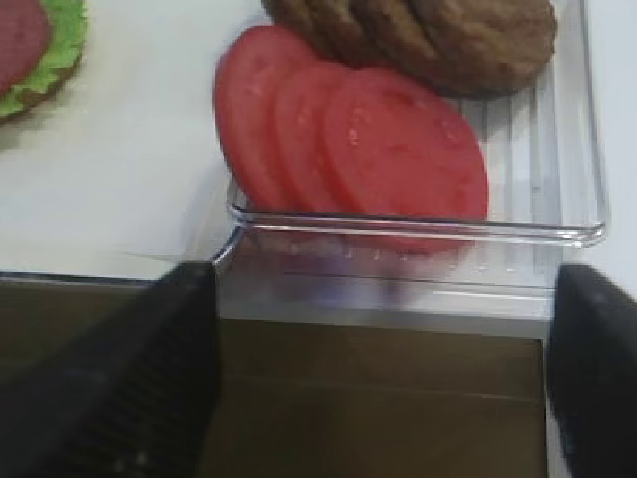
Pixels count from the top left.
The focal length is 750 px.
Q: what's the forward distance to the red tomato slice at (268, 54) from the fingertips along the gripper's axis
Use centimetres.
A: 17.6 cm
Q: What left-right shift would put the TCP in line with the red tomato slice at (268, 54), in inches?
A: left by 1.7 in
